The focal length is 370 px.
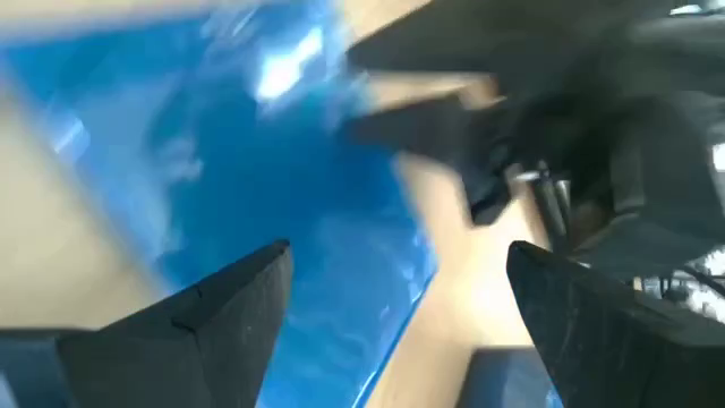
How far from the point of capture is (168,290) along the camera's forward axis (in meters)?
0.120

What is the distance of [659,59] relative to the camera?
0.468 feet

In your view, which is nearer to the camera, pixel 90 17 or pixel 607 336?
pixel 607 336

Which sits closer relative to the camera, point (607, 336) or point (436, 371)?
point (607, 336)

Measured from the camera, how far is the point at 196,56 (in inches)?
5.51

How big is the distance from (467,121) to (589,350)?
13.1 centimetres

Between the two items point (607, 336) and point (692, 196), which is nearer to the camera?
point (607, 336)

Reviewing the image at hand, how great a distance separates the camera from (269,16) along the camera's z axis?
0.566 ft

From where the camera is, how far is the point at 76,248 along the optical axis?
102 millimetres

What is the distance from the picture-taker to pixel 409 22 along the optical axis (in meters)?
0.137

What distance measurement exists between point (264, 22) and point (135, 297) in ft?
0.424

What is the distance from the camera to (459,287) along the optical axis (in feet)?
0.951

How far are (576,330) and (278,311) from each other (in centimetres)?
7.2

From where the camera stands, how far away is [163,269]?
0.393ft

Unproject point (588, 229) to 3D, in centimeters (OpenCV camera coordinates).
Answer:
(9.3, 1.0, 14.9)

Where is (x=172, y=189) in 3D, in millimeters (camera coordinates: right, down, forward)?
(-65, -5, 126)
